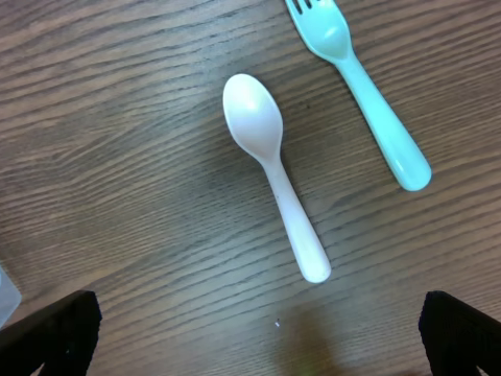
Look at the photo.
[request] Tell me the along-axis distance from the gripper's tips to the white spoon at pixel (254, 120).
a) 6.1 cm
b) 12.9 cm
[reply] b)
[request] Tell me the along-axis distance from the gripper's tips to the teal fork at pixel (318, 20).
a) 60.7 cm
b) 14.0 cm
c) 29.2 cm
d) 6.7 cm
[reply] b)
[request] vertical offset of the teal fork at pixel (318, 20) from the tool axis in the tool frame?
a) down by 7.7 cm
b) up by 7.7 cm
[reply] b)
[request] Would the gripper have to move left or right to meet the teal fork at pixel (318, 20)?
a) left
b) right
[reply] b)
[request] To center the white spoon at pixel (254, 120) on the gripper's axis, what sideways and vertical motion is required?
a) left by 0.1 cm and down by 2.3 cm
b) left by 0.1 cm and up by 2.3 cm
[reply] b)
